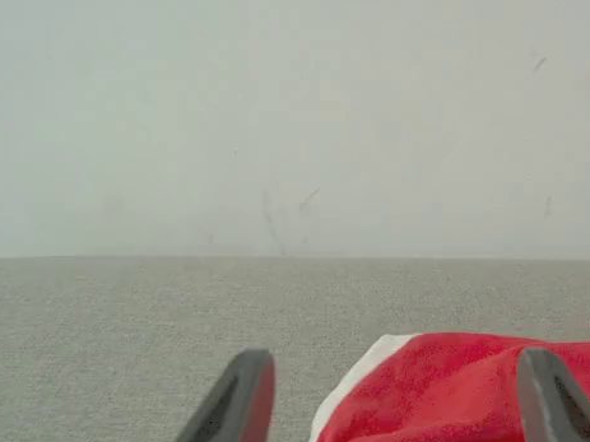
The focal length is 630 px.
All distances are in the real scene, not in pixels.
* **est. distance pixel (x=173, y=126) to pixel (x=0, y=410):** 0.329 meters.
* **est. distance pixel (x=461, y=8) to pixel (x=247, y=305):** 0.307 meters.
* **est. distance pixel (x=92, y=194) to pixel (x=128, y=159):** 0.051 meters.
